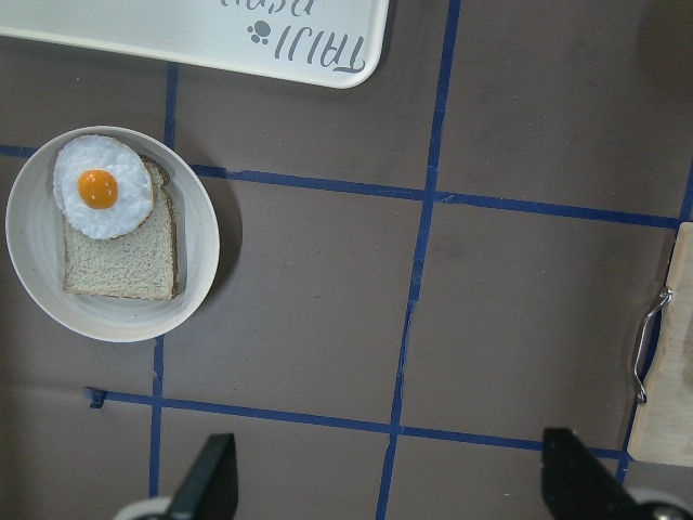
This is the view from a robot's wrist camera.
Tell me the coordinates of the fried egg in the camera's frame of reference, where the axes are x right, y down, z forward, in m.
[-0.223, -0.065, 0.445]
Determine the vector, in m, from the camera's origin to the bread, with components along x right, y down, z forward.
[-0.207, 0.008, 0.474]
